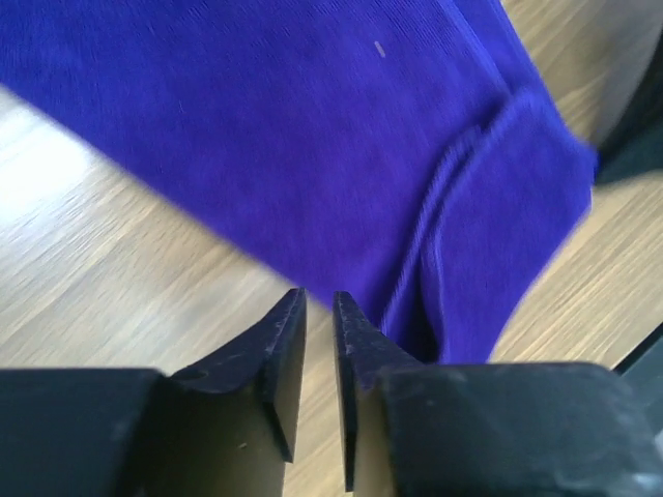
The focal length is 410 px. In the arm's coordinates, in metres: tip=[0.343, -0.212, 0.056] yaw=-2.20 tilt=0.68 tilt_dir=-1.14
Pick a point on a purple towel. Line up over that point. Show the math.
Purple towel: at (380, 147)
Spot straight below the gripper: (292, 268)
Error right in the picture ≈ 0.042 m
Error up in the picture ≈ 0.051 m
Picture right, in the arm's axes = (cos(yaw), sin(yaw)) = (cos(-2.20), sin(-2.20)) = (-0.589, -0.808)
Picture up, in the arm's axes = (-sin(yaw), cos(yaw)) = (0.808, -0.589)
Move = error right × picture right + error up × picture up = 0.042 × (-0.589, -0.808) + 0.051 × (0.808, -0.589) = (0.016, -0.064) m
Goal = tip + move = (0.343, -0.212) + (0.016, -0.064) = (0.359, -0.276) m
Distance to move = √(0.016² + (-0.064)²) = 0.066 m
Lined up to begin with (within 0.02 m)? 0.066 ≥ 0.02, so no
